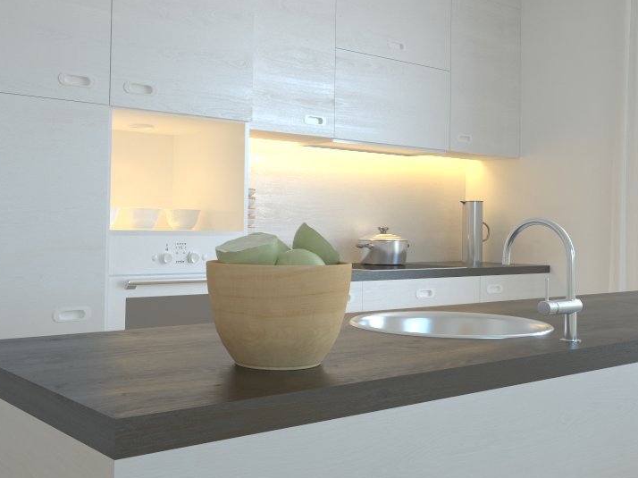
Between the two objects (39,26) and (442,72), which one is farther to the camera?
(442,72)

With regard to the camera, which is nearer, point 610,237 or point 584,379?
point 584,379

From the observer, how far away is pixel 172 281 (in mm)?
2846

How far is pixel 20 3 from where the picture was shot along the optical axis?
2473 mm

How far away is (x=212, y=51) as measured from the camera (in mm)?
2941

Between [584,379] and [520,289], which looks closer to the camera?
[584,379]

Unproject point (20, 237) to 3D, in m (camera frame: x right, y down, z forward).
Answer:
(-0.95, -0.01, 2.50)

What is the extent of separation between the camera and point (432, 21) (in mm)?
4016

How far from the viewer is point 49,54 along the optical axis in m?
2.54

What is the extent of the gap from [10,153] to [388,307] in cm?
179

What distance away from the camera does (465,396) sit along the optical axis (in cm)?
112

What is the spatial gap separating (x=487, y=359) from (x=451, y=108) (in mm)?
3100

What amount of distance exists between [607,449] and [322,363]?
567 millimetres

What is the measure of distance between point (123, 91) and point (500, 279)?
2235 millimetres

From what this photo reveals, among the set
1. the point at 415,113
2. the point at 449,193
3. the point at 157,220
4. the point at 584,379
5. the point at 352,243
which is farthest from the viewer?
the point at 449,193

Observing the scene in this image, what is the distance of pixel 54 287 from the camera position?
8.45 ft

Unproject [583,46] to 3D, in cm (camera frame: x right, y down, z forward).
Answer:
(140, -103, 420)

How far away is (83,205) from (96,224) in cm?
8

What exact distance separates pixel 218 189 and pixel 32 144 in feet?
2.86

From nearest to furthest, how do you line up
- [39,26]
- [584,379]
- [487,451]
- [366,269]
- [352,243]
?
[487,451] < [584,379] < [39,26] < [366,269] < [352,243]

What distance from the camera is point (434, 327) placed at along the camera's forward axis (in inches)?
70.3

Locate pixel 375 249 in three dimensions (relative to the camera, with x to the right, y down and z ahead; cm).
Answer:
(29, 5, 402)

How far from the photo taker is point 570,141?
4.26 meters
